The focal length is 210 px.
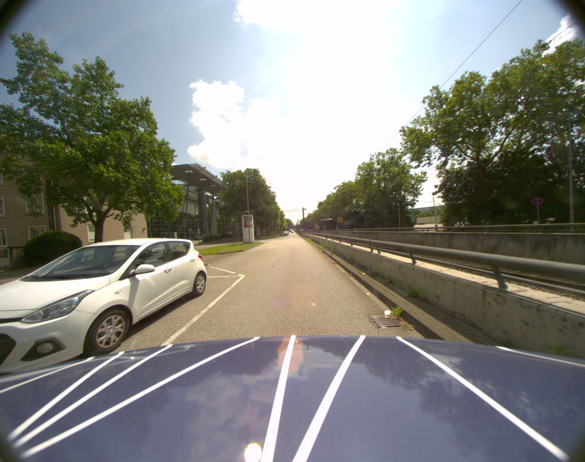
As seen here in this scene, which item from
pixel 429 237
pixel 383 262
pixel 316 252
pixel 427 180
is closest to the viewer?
pixel 383 262

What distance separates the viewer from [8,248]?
717 inches

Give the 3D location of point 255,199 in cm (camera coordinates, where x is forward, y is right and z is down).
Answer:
(5139, -945, -835)

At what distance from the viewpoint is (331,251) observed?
11203 mm

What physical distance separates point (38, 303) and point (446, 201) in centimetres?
3271

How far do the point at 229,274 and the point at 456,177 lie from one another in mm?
28651

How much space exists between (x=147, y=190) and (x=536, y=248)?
79.6 feet

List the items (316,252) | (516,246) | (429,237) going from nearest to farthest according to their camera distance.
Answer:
(516,246), (316,252), (429,237)

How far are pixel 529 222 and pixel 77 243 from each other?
4060 centimetres

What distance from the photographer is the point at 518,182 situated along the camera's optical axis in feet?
61.2

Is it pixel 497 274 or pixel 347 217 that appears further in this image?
pixel 347 217

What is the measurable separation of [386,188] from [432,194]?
63.9 feet

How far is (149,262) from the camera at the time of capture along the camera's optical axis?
166 inches

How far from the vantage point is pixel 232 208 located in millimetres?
48206

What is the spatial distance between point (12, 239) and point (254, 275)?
27.3 metres

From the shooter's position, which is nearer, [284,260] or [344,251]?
[344,251]

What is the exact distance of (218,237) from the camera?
5396 cm

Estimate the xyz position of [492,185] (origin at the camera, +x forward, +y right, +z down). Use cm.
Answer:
(2175, 2101, -502)

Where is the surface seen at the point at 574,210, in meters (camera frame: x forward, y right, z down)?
(16.21, 22.19, -1.81)

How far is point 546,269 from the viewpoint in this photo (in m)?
8.06

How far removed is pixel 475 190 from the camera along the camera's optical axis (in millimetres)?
22519

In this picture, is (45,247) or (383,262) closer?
(383,262)

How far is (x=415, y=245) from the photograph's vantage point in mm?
17516
